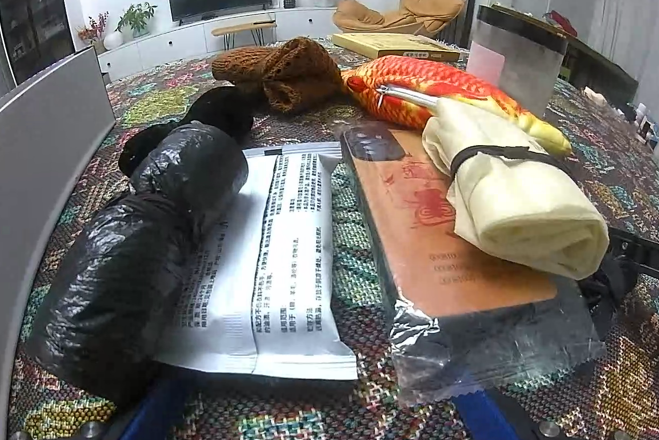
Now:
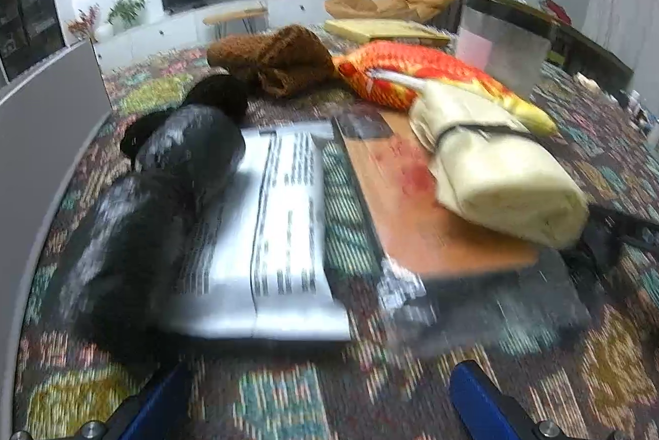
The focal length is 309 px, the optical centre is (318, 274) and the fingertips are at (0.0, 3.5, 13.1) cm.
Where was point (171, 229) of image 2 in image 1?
[166, 257]
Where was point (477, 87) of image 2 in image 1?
[491, 105]
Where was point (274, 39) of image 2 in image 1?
[281, 51]
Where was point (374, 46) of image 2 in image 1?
[383, 60]
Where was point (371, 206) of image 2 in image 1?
[381, 233]
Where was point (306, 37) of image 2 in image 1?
[314, 50]
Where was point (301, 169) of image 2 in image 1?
[308, 194]
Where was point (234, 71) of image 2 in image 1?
[239, 84]
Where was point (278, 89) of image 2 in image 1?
[285, 104]
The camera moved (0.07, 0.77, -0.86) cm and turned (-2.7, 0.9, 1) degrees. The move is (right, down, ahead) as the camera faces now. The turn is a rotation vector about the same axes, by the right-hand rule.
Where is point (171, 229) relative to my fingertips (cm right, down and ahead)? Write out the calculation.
Same point in image 1: (166, 257)
Lens distortion: too large to triangulate
Estimated depth ≈ 9.8 cm
Right of the camera ≈ -5.1 cm
Down from the camera ≈ -1.6 cm
From the fingertips = (right, down, depth) - fingertips = (-5.1, -1.6, 9.8) - (0.0, 3.5, 13.1) = (-5.1, -5.1, -3.3) cm
Is that point where the fingertips would close? no
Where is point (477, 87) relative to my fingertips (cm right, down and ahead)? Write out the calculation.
Same point in image 1: (491, 105)
Lens distortion: too large to triangulate
Estimated depth ≈ 16.9 cm
Right of the camera ≈ 11.3 cm
Down from the camera ≈ -13.3 cm
From the fingertips = (right, down, depth) - fingertips = (11.3, -13.3, 16.9) - (0.0, 3.5, 13.1) = (11.3, -16.8, 3.8) cm
Is that point where the fingertips would close? no
